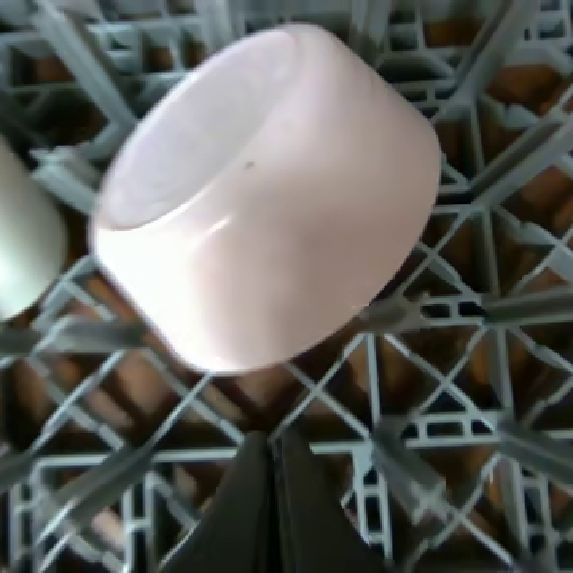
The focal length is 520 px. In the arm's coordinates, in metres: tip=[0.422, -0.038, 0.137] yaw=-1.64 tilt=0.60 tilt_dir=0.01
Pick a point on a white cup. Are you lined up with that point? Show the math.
White cup: pixel (272, 177)
Going straight down, the gripper lands at: (280, 413)
Offset right in the image ~ 0.001 m
Offset up in the image ~ 0.065 m
Image right, in the arm's axes = (cos(yaw), sin(yaw)) = (cos(-1.64), sin(-1.64)) = (-0.069, -0.998)
Image up, in the arm's axes = (-sin(yaw), cos(yaw)) = (0.998, -0.069)
Move = offset right * image right + offset up * image up = 0.001 * (-0.069, -0.998) + 0.065 * (0.998, -0.069) = (0.065, -0.005) m
Target = tip + move = (0.422, -0.038) + (0.065, -0.005) = (0.487, -0.043) m
Distance to move = sqrt(0.065**2 + (-0.005)**2) = 0.065 m
Lined up (within 0.02 m)? 0.065 >= 0.02, so no
